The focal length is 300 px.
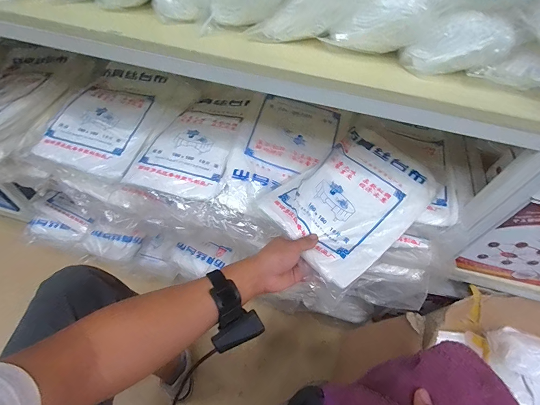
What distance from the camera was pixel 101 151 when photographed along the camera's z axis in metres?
0.66

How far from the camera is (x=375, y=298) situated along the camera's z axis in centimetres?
67.0

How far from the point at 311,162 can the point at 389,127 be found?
0.23m

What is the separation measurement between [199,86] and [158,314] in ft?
1.89

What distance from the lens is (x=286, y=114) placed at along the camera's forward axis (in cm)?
68.7

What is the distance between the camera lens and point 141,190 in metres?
0.61

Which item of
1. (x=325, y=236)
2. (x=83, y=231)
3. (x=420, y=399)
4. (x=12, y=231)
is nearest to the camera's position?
(x=420, y=399)

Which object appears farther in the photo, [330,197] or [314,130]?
[314,130]

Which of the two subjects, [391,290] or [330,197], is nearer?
[330,197]

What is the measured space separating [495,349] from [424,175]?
0.57 meters

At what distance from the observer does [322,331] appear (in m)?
1.00

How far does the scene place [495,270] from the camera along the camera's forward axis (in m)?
0.65

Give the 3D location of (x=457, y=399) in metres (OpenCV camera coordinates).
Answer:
(0.190, 0.199, 0.306)

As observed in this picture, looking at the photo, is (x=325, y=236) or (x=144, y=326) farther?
(x=325, y=236)

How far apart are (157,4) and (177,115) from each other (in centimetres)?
30.1

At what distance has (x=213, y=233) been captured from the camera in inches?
38.13

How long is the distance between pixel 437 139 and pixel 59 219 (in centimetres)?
118.0

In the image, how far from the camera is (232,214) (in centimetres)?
59.0

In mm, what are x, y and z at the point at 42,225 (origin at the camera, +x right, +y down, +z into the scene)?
(-758, 76, 1009)

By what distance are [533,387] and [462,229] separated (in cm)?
57.4

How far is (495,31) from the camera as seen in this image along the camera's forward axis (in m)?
0.36

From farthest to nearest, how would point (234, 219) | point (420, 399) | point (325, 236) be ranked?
point (234, 219), point (325, 236), point (420, 399)

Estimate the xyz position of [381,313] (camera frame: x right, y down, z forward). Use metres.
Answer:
(0.328, 0.328, 0.895)
